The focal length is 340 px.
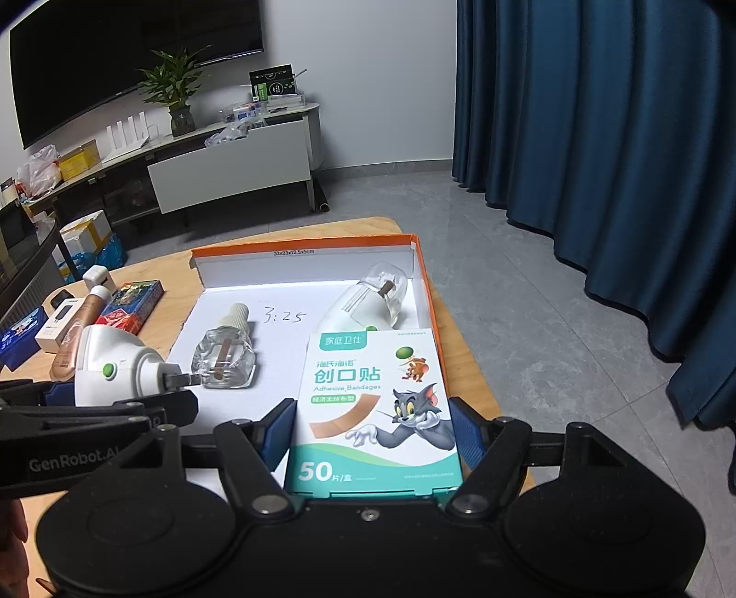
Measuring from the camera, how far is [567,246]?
103.1 cm

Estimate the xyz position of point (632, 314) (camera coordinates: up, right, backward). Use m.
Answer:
(0.027, 0.834, -0.860)

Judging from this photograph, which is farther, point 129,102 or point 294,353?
point 129,102

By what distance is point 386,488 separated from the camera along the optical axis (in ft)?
0.335

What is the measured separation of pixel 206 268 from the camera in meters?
0.331

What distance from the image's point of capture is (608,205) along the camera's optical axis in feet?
2.594

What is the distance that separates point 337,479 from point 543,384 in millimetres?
730

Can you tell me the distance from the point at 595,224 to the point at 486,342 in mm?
563

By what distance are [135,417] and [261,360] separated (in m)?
0.171

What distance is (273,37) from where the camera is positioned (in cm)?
111.9

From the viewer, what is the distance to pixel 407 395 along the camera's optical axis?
13.1 centimetres

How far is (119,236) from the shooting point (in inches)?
52.53

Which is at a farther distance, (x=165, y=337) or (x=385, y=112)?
(x=385, y=112)

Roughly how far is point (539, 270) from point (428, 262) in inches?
15.10

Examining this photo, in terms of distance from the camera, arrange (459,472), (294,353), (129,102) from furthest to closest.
(129,102) → (294,353) → (459,472)

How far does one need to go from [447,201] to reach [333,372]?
1.475m

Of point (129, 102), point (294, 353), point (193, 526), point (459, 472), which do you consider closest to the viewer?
point (193, 526)

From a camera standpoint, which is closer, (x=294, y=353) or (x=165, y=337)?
(x=294, y=353)

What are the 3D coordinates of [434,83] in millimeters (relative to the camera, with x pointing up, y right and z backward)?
(1221, 322, -1408)

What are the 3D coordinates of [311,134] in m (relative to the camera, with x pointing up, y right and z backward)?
(0.735, -0.232, -1.177)

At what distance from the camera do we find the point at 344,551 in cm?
4.5

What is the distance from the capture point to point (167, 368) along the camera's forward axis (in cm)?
13.9
